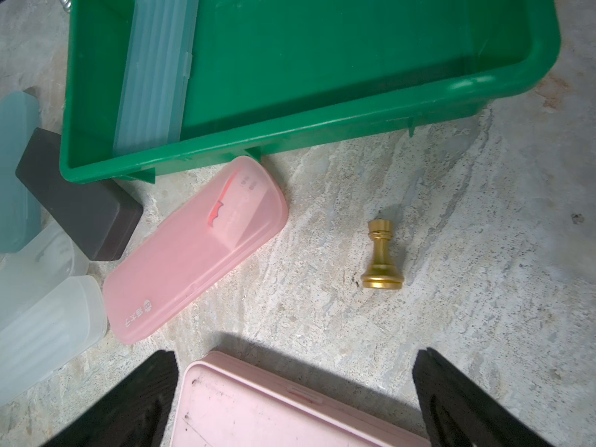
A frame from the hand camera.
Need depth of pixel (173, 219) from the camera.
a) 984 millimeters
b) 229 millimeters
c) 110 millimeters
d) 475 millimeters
b) 229 millimeters
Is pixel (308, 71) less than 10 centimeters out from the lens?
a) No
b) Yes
a) No
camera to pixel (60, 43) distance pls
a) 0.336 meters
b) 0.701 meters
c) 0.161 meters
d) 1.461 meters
a) 0.336 meters
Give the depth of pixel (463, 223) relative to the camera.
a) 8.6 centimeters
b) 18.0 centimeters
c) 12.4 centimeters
b) 18.0 centimeters
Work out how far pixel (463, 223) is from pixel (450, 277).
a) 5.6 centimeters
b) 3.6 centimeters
b) 3.6 centimeters
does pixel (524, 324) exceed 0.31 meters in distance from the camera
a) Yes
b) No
b) No
